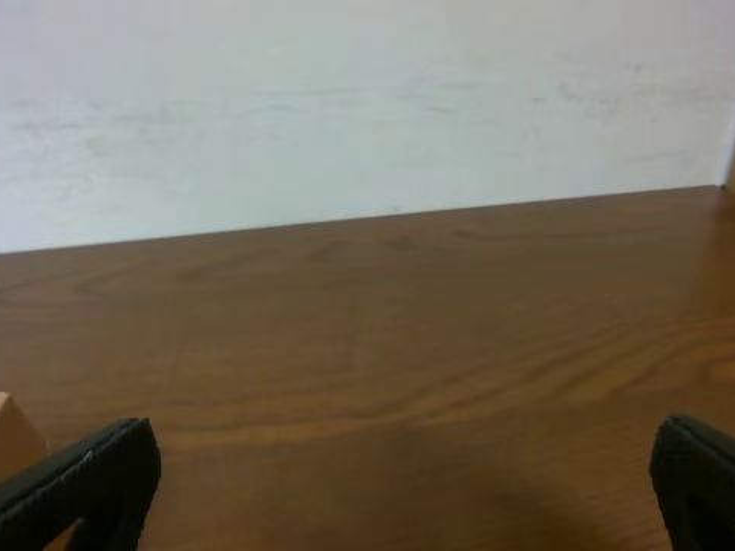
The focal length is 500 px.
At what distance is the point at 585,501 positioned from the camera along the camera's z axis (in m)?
0.27

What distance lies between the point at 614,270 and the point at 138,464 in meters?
0.49

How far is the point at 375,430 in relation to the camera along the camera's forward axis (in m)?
0.33

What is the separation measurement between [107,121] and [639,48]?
2.006 feet

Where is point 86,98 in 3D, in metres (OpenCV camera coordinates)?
(-0.288, -0.182, 0.521)

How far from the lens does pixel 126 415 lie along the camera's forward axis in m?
0.36

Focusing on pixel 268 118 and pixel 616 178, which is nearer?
pixel 268 118

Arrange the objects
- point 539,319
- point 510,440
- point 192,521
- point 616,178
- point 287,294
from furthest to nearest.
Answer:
1. point 616,178
2. point 287,294
3. point 539,319
4. point 510,440
5. point 192,521

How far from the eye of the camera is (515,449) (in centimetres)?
30.6

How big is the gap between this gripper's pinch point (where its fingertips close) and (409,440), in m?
0.24

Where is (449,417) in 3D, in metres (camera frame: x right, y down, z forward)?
(0.056, 0.096, 0.335)

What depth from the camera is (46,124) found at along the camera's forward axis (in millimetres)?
528

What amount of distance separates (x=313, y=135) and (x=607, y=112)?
0.37 meters

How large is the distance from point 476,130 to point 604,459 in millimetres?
418

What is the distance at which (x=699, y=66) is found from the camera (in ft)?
1.95

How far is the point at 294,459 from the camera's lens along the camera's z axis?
1.026 ft

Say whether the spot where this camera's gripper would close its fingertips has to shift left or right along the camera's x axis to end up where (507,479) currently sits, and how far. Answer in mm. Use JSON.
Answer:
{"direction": "right", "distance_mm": 78}

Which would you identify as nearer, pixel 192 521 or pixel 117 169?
pixel 192 521

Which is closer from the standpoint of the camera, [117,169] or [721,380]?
[721,380]

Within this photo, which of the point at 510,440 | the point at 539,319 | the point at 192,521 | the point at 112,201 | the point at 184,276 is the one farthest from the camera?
the point at 112,201

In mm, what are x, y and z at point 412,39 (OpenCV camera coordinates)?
(50, -260, 540)

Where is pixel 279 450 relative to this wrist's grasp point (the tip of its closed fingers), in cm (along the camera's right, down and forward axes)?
(-6.0, 7.7, 22.5)

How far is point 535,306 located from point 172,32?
44.6 centimetres

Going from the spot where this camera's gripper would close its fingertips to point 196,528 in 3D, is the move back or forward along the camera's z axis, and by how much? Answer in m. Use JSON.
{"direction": "forward", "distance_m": 0.182}

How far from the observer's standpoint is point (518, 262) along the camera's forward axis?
515 millimetres

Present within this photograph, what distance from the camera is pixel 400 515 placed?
0.27m

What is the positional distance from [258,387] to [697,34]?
25.37 inches
